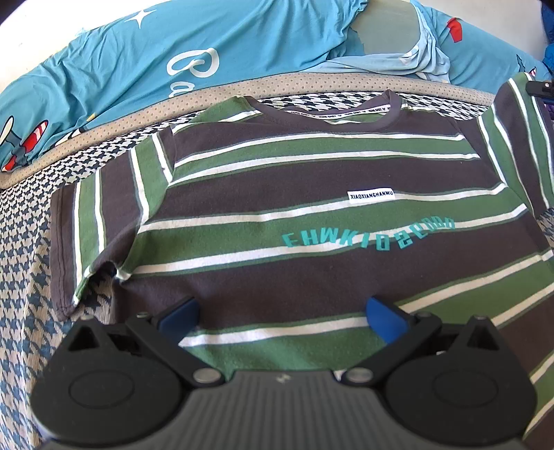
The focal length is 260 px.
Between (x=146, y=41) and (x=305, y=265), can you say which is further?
(x=146, y=41)

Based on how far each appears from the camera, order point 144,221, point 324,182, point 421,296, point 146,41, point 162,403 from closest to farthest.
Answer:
point 162,403 < point 421,296 < point 144,221 < point 324,182 < point 146,41

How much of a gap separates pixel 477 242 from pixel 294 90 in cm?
28.9

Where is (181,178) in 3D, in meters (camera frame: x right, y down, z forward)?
(-0.086, -0.051, 0.205)

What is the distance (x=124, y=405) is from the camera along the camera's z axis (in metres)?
0.043

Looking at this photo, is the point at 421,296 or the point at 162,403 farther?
the point at 421,296

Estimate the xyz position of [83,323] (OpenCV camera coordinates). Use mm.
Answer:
(-77, 33, 74)

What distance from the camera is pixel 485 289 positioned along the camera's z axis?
0.138 meters

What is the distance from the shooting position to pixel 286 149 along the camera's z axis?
22.0cm

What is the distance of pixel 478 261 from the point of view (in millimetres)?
151

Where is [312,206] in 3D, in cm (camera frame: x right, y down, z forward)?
(2.2, -2.4, 18.8)

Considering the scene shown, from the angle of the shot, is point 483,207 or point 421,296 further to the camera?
point 483,207

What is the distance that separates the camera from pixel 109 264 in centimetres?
16.7

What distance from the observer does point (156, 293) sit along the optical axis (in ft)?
0.496

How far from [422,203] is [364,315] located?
0.111 meters

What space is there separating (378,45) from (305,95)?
0.544 feet

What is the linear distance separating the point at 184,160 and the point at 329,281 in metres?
0.170

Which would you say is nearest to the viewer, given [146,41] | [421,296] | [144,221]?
[421,296]

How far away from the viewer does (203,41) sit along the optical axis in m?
0.271

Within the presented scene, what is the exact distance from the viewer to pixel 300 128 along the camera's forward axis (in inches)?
9.48

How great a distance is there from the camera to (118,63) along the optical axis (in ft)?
0.835

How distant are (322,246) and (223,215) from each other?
7.3cm
